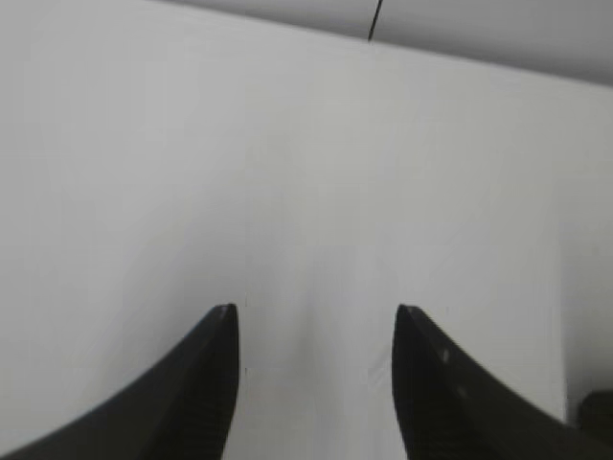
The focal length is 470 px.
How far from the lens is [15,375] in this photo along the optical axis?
9.30 inches

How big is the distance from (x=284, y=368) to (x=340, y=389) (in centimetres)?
3.1

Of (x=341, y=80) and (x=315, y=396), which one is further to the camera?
(x=341, y=80)

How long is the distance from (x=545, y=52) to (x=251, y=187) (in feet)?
0.850

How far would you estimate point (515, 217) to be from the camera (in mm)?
306

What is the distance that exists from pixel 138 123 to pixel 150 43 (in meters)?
0.067

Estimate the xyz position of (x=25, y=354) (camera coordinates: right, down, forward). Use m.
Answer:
(-0.142, 0.071, 0.241)

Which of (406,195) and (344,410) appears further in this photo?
(406,195)

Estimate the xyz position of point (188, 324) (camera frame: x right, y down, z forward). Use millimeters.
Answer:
(-64, 59, 255)

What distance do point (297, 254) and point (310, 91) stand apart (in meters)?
0.122

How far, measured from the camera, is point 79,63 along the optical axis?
31.9cm

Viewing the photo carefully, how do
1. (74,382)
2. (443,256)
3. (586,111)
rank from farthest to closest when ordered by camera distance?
1. (586,111)
2. (443,256)
3. (74,382)

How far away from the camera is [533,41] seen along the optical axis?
0.365 metres

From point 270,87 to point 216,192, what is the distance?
0.089 meters

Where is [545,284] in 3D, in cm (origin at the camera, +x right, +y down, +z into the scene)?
(14.5, 4.2, 28.8)

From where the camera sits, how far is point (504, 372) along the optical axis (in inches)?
10.33

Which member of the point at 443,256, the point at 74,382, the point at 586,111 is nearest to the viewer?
the point at 74,382

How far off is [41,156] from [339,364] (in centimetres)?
21.5

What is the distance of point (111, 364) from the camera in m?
0.243

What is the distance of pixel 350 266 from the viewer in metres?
0.279

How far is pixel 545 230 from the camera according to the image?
0.998 ft

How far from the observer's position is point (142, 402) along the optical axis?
0.074 m

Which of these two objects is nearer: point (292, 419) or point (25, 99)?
point (292, 419)
